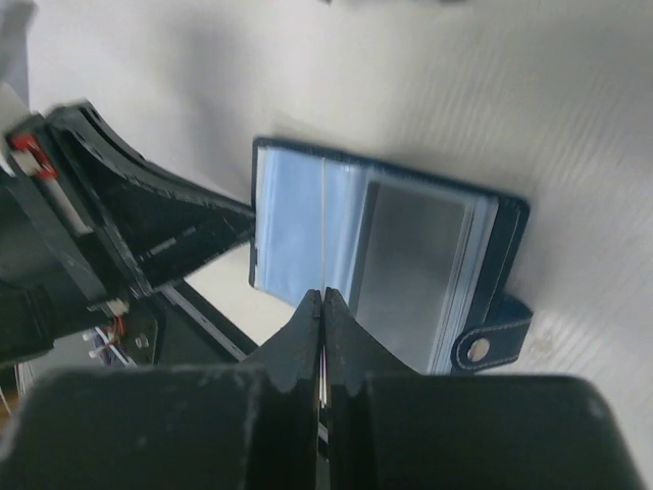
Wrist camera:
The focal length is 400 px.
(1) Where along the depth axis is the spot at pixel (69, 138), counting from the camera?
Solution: Close to 18.6 cm.
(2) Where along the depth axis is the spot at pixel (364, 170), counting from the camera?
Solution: Close to 20.5 cm.
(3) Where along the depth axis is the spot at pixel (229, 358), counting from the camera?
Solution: Close to 32.5 cm.
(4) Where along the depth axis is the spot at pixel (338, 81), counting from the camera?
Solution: Close to 21.7 cm.
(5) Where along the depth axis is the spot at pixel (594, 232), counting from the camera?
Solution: Close to 16.0 cm.
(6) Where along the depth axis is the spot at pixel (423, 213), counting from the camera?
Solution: Close to 19.0 cm.
